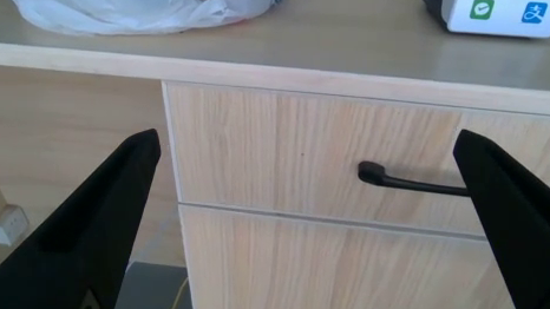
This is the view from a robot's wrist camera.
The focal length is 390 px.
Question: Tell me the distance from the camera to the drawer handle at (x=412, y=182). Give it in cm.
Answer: 32.1 centimetres

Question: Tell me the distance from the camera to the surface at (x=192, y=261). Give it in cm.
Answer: 43.9 centimetres

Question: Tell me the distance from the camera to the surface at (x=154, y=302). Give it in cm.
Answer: 110.5 centimetres

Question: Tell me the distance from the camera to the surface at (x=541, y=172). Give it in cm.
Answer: 31.4 centimetres

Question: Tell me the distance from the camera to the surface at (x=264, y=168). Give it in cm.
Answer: 34.5 centimetres

